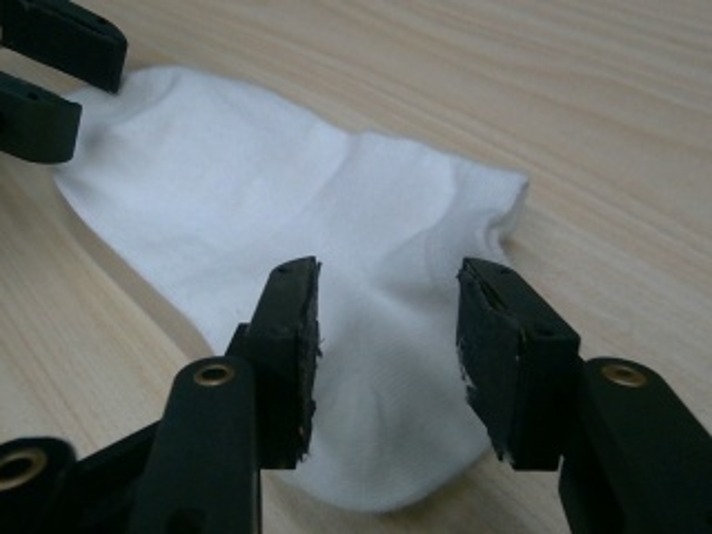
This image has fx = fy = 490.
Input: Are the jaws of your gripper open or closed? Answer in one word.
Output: Open
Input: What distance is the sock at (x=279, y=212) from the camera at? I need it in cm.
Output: 14.5 cm.
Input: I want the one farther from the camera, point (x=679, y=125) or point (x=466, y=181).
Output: Point (x=679, y=125).
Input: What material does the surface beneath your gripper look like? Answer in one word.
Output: Wood
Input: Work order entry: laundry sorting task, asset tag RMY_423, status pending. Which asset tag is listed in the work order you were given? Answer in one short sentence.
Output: The asset tag is RMY_423.
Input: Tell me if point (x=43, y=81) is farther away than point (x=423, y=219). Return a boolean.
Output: True
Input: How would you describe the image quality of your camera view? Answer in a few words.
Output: Slightly soft and grainy
